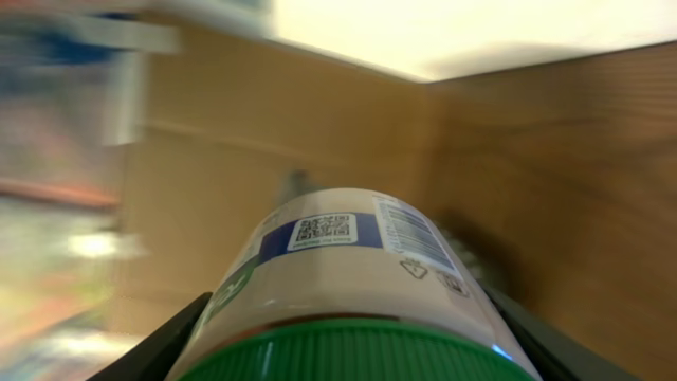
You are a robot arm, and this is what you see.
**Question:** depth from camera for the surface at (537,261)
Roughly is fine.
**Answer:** Around 37 cm.

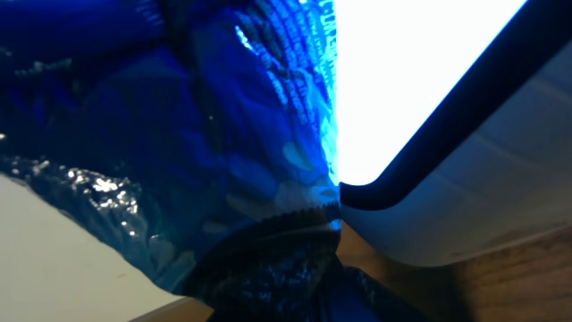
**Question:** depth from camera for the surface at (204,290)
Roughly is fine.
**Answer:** Around 7 cm.

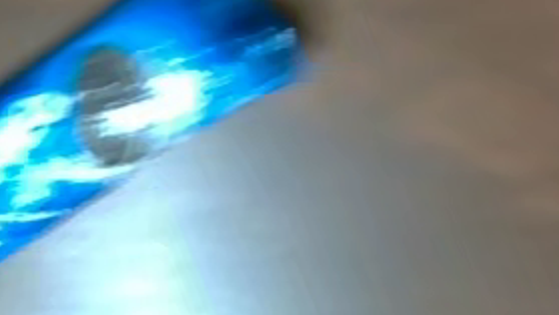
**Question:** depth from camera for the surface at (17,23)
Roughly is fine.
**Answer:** Around 25 cm.

